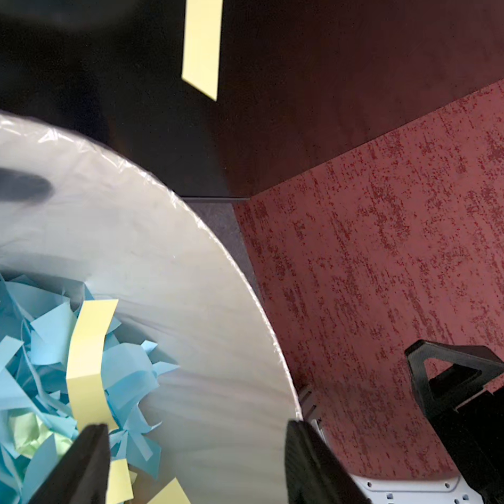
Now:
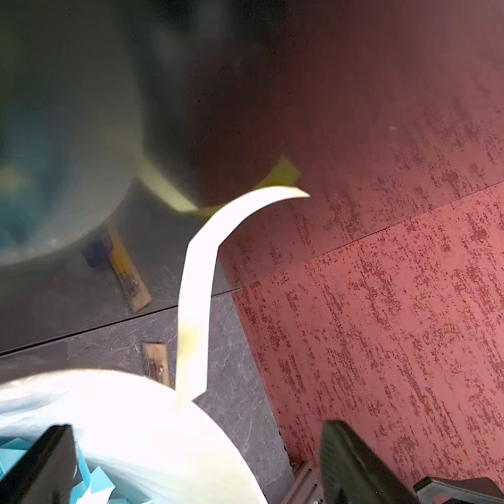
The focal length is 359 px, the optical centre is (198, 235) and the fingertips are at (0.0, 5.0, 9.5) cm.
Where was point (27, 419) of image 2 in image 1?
[32, 238]
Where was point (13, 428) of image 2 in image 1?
[20, 258]
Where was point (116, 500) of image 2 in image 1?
[122, 336]
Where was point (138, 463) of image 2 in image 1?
[143, 305]
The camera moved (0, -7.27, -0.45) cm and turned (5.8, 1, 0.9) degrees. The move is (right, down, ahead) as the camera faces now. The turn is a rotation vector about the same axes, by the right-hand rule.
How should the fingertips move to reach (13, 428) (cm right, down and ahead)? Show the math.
In image 1: (20, 258)
Lens distortion: small
With the camera's turn undone = (20, 258) rotated by (-5.8, -1, -0.9) degrees = (11, 298)
Disparity in y = 298 - 428 = -130 px
Pixels from centre = 298 - 235 = 63 px
Depth = (focal length · move down - pixels from centre · move ahead) / disparity = (359 · (-7.27) - 63 · (-0.45)) / (-130) = (-2609.93 - (-28.35)) / (-130) = -2581.58 / (-130) = 19.9 cm
Right of the camera ≈ -10.3 cm
Down from the camera ≈ 10.1 cm
Offset = (right, down, depth) - fingertips = (-10.3, 10.1, 19.9) - (0.0, 5.0, 9.5) = (-10.3, 5.1, 10.4) cm
Between the fingers? no
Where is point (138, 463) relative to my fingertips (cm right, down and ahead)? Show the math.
In image 1: (143, 305)
Lens distortion: small, but non-square pixels can throw off triangulation
Depth by eye ≈ 23.7 cm
Right of the camera ≈ -4.0 cm
Down from the camera ≈ 14.1 cm
Offset = (right, down, depth) - fingertips = (-4.0, 14.1, 23.7) - (0.0, 5.0, 9.5) = (-4.0, 9.1, 14.2) cm
Between the fingers? no
